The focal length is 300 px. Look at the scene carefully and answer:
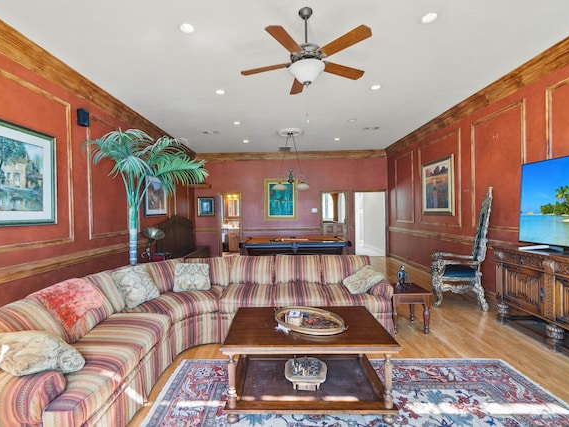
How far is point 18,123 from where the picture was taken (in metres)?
2.62

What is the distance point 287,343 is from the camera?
1928mm

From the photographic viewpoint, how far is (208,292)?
10.6ft

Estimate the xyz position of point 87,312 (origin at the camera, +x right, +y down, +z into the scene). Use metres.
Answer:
(-1.50, 0.75, 2.22)

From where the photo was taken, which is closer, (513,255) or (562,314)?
(562,314)

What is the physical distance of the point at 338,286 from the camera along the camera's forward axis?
11.3 feet

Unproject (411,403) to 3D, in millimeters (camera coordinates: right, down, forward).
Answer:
(883, 1325, 2099)

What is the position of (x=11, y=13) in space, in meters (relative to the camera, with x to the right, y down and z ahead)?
(-2.17, -1.59, 2.31)

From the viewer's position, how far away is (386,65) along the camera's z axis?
3361 millimetres

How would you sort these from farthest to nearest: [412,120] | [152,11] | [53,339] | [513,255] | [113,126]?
[412,120] > [113,126] > [513,255] > [152,11] > [53,339]

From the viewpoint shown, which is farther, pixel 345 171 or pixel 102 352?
pixel 345 171

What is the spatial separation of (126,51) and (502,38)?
3649 mm

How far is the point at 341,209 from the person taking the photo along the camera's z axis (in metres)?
8.58

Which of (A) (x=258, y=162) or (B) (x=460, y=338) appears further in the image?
(A) (x=258, y=162)

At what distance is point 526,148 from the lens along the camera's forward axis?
3.66 metres

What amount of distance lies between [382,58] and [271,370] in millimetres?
3202

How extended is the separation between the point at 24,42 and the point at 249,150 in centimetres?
539

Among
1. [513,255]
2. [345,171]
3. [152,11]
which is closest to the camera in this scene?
[152,11]

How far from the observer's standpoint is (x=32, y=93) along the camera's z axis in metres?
2.80

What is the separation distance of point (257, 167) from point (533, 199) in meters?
6.11

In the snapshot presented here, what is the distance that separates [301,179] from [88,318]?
6176 millimetres

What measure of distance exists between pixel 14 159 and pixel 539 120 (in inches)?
212

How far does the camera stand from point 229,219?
1134cm
